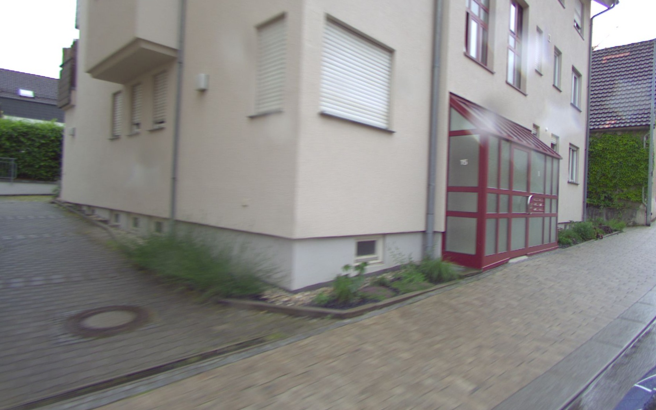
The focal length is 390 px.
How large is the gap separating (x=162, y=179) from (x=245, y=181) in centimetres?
281

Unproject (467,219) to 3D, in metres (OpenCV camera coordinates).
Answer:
(2.36, 0.23, 6.61)

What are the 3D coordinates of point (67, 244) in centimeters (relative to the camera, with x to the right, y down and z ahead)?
(-469, 68, 714)

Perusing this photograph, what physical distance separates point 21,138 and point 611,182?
27.4 meters

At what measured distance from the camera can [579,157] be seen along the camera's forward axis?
48.8 ft

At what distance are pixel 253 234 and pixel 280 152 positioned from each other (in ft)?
4.00

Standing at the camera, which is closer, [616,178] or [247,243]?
[247,243]

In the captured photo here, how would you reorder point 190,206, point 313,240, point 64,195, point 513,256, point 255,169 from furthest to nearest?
point 64,195 → point 513,256 → point 190,206 → point 255,169 → point 313,240

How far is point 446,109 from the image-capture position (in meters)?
6.76

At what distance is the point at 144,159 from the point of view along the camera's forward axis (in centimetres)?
809

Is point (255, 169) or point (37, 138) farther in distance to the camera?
point (37, 138)

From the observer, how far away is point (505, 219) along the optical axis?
273 inches

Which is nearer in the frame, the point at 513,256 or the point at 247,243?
the point at 247,243

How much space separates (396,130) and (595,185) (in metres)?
17.5

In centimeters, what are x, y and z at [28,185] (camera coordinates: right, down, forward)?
(-1367, -88, 1802)

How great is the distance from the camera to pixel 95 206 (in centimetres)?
1071

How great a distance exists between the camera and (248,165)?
545 centimetres

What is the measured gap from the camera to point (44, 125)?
1836cm

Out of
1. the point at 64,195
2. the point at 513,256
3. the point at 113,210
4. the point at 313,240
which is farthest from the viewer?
the point at 64,195

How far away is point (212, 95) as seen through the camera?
6.18 metres

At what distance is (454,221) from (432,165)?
1.02 meters

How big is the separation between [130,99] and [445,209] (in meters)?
7.23

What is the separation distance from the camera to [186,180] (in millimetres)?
6762
